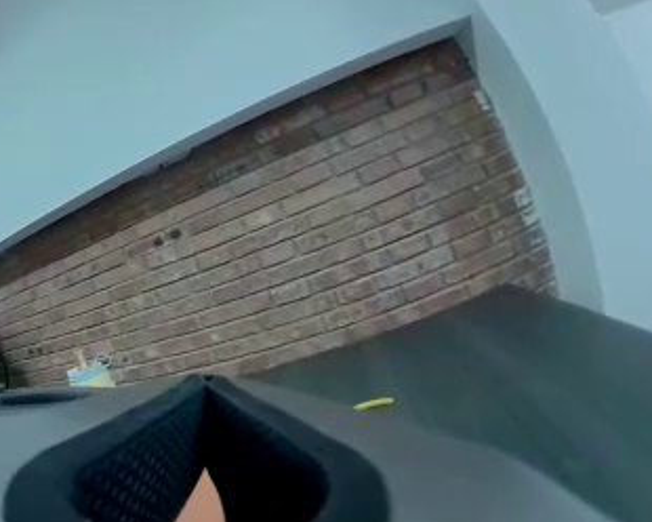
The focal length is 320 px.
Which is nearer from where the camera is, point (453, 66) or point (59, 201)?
point (59, 201)

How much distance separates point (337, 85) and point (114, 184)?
75.9 cm

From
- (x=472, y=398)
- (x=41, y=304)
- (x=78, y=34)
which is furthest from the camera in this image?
(x=41, y=304)

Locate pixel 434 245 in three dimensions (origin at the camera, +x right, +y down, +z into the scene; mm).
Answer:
(312, -42, 958)

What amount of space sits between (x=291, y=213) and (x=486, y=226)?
22.59 inches

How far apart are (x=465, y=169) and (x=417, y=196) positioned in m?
0.170

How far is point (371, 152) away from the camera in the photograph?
3.047 feet

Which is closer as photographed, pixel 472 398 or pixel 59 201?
pixel 472 398

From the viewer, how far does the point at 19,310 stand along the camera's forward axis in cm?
91.7

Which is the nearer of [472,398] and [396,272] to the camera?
[472,398]

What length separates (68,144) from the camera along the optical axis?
29.32 inches

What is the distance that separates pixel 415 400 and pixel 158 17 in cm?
117.3

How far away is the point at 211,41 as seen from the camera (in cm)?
74.7

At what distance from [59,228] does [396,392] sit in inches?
46.84

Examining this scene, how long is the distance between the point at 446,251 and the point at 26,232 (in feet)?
4.618

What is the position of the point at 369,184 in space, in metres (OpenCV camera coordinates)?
(0.129, -0.216, 0.936)

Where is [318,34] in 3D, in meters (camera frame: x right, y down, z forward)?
(0.019, -0.604, 0.765)

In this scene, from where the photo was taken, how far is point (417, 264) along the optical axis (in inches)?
37.78

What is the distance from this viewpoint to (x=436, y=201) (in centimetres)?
94.8

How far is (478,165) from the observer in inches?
37.19

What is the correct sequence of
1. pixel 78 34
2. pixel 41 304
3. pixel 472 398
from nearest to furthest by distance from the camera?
pixel 472 398 < pixel 78 34 < pixel 41 304

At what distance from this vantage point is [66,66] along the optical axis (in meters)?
0.715

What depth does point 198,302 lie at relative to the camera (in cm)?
94.4
